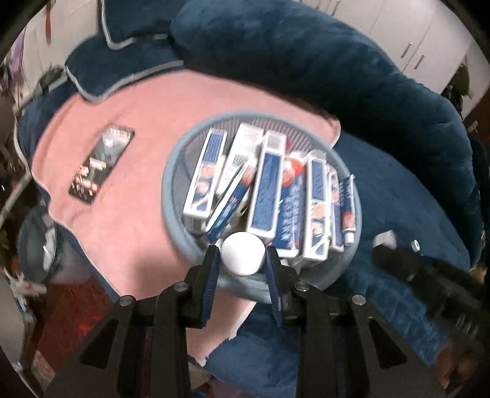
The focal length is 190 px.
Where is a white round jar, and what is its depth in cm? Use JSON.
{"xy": [243, 253], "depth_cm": 11.1}
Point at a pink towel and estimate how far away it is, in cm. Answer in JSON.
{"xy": [128, 220], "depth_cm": 22.2}
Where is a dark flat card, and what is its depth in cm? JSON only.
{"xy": [101, 163], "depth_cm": 24.1}
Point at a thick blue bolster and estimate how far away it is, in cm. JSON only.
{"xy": [306, 61], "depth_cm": 32.7}
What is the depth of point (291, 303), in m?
0.07
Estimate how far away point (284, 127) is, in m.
0.27
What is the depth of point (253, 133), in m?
0.24
